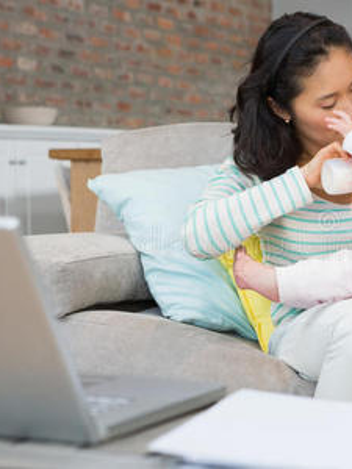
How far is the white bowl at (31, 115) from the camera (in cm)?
501.6
